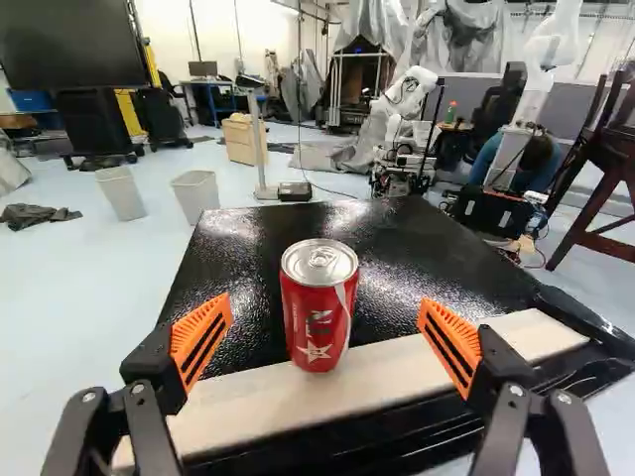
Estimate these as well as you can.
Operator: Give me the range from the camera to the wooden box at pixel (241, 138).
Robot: 3.24 m
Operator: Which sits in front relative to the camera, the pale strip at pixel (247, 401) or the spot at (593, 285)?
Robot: the pale strip at pixel (247, 401)
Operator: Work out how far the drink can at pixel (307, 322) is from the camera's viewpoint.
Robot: 0.17 m
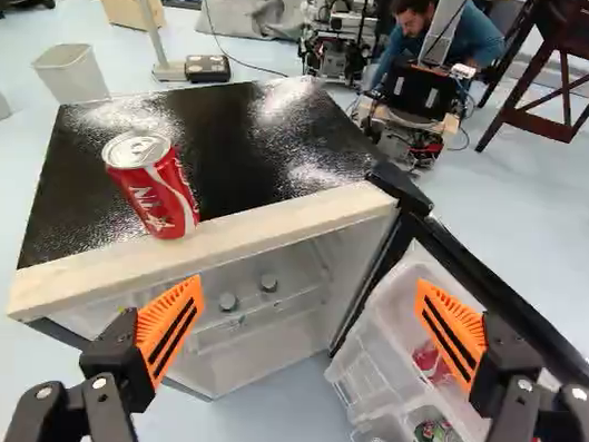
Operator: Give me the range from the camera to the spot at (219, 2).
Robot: 3.25 m
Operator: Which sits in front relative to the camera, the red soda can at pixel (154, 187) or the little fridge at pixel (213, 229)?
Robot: the red soda can
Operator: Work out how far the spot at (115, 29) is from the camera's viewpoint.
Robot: 2.99 m
